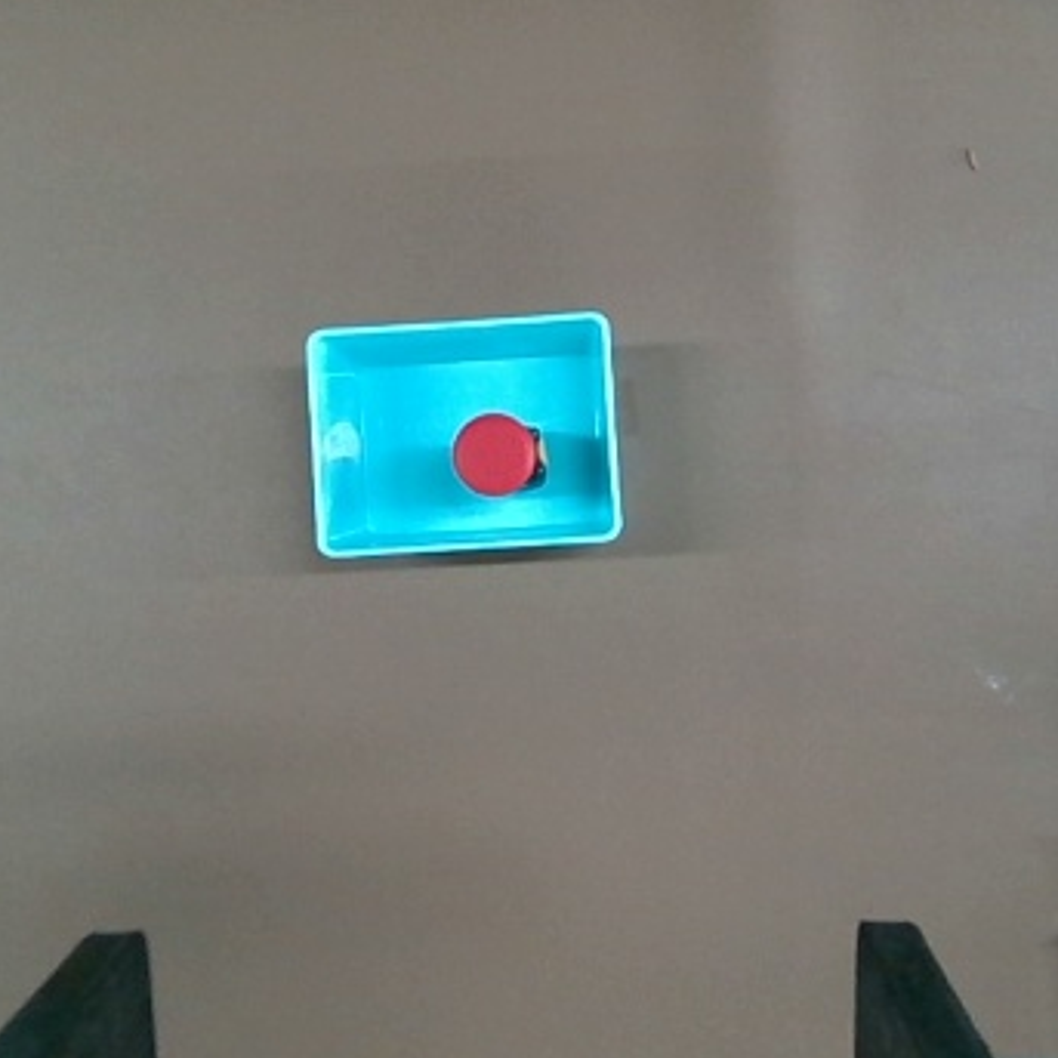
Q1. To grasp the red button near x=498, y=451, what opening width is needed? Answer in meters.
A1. 0.04m

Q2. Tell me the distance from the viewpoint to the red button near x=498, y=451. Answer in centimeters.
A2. 55cm

